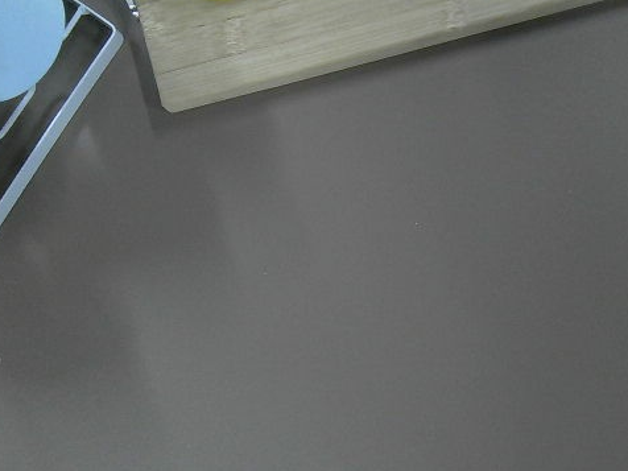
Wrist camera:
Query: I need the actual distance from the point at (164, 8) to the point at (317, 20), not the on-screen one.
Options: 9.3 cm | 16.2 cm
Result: 9.3 cm
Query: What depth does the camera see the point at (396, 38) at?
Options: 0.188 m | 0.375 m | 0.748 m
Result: 0.375 m
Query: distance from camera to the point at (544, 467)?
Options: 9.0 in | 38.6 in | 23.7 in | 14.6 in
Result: 14.6 in
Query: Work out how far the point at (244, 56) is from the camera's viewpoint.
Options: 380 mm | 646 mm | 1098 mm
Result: 380 mm
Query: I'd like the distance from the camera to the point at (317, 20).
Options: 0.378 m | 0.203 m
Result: 0.378 m
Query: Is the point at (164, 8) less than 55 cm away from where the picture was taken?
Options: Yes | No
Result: Yes
